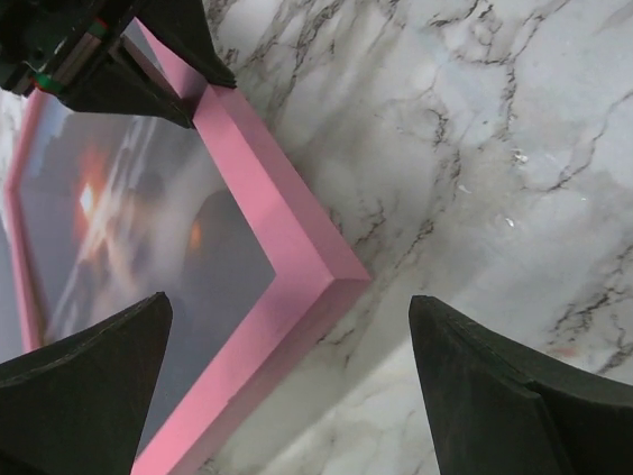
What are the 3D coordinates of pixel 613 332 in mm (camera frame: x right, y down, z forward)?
(119, 38, 175)

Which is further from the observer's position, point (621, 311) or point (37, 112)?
point (37, 112)

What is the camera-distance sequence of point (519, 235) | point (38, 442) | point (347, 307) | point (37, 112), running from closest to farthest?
point (38, 442) < point (347, 307) < point (519, 235) < point (37, 112)

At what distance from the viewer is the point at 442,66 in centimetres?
21.5

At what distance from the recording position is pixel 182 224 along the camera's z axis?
234 mm

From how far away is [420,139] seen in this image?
22.2 cm

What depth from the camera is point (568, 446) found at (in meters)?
0.06

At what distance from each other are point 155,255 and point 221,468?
0.18 metres

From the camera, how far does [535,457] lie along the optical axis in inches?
2.71

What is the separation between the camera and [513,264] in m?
0.20

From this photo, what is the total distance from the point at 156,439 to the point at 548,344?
0.632ft

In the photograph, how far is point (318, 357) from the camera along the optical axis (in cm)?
26.5

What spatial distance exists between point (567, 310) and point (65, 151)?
0.41 metres

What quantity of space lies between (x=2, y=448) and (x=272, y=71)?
0.842 feet

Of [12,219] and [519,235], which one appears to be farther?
[12,219]

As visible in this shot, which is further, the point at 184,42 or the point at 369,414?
the point at 369,414

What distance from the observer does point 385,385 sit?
238 millimetres

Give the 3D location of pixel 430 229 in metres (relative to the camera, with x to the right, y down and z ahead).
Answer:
(0.057, -0.004, 0.221)

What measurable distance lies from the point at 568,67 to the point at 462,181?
0.202 feet

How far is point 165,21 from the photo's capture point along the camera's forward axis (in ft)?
0.52

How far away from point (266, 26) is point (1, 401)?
0.885ft

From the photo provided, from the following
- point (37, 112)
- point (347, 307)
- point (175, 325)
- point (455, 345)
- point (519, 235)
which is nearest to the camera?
point (455, 345)

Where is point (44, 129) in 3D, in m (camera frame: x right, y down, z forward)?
(-0.280, -0.111, 0.448)
